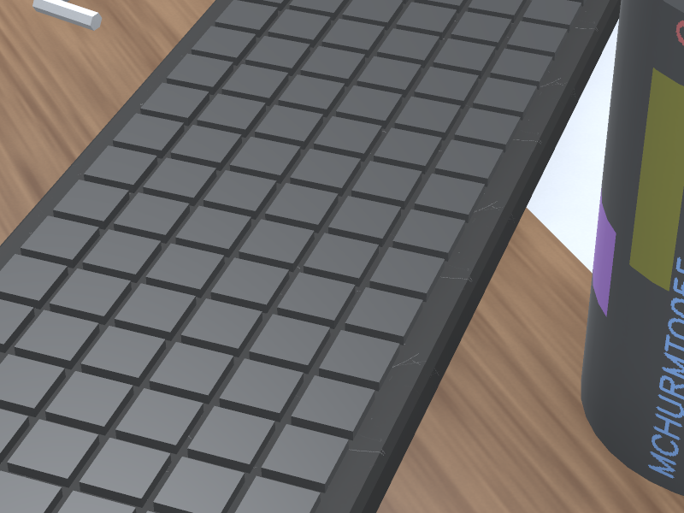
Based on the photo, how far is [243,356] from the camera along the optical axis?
17.57 inches

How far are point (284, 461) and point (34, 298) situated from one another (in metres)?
0.092

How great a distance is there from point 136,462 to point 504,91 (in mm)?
192

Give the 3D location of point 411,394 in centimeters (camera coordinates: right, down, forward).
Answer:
(1.7, 3.4, 43.5)

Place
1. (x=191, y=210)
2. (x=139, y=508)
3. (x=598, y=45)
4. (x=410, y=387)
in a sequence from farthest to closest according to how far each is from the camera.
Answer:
1. (x=598, y=45)
2. (x=191, y=210)
3. (x=410, y=387)
4. (x=139, y=508)

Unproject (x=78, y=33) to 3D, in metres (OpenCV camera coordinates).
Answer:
(-0.092, -0.077, 0.606)

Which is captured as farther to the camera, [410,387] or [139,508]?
[410,387]

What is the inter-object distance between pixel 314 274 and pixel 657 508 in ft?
0.369

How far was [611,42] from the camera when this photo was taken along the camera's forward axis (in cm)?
60.3

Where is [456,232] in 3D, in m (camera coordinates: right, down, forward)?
(0.032, -0.007, 0.484)

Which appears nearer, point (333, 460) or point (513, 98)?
point (333, 460)

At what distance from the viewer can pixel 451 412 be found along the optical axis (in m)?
0.450

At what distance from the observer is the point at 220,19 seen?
0.580 m

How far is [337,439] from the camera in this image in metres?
0.417

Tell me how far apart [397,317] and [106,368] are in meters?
0.076

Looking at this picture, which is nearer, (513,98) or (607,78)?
(513,98)

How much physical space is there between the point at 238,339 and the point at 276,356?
12mm

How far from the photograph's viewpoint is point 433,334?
453 millimetres

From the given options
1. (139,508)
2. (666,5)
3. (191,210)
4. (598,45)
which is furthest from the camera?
(598,45)

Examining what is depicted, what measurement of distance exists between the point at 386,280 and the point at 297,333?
3.2cm

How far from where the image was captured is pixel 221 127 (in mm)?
529

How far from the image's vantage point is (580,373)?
0.462 m

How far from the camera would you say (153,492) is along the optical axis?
408 millimetres
